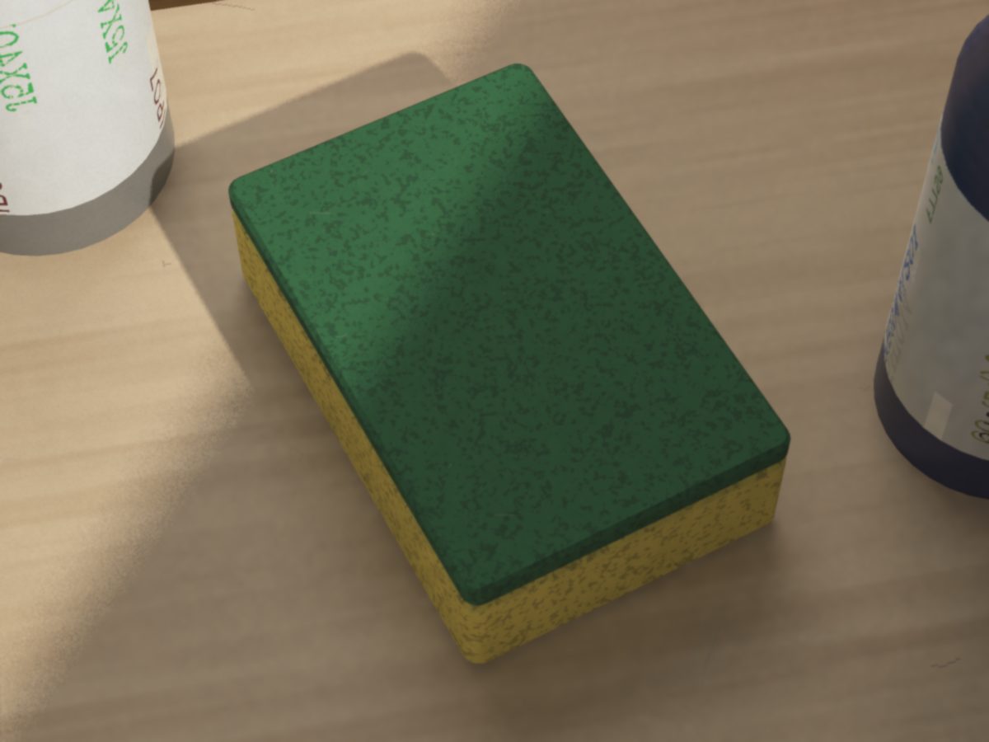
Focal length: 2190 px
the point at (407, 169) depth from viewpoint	17.8 in
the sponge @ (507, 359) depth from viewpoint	16.8 in
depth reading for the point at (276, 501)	17.5 in
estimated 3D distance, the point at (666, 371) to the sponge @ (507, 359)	1.2 in
